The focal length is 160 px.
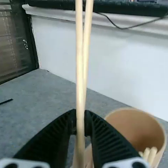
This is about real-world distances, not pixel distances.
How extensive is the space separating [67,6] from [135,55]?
250 millimetres

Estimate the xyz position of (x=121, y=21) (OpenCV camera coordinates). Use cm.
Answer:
(9.1, -15.2, 38.3)

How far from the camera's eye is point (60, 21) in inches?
21.31

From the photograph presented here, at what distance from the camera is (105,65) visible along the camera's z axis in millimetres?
494

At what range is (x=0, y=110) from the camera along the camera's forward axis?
46.5 centimetres

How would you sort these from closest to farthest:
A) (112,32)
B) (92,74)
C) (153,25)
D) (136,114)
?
(136,114)
(153,25)
(112,32)
(92,74)

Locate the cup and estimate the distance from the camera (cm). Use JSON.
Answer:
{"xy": [139, 129], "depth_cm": 22.2}

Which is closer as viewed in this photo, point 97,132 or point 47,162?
point 47,162

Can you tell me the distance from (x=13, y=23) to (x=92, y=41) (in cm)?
34.8

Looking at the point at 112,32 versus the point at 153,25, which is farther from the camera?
the point at 112,32

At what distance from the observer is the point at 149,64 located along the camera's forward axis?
400 mm

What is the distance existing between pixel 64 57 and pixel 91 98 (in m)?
0.194

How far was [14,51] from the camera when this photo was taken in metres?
0.673

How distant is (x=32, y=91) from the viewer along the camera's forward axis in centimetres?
55.0

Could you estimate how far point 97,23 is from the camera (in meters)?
0.432

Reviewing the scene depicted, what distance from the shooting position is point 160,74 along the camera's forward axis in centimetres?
39.1

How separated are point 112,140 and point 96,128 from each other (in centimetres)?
1.6

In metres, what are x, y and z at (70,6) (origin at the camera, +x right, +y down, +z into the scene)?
(-0.039, -0.229, 0.467)
